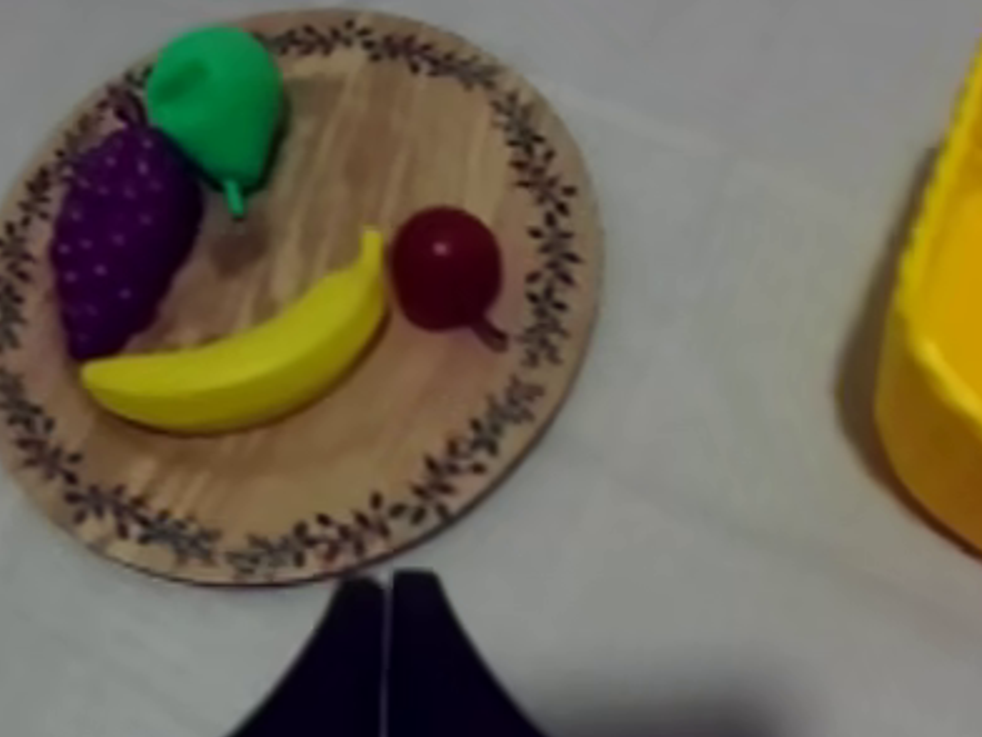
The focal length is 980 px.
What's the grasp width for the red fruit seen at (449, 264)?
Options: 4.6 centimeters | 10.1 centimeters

4.6 centimeters

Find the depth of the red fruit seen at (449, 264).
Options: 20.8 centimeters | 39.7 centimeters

39.7 centimeters

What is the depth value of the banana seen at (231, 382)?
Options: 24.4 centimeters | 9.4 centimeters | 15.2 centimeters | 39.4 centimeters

39.4 centimeters

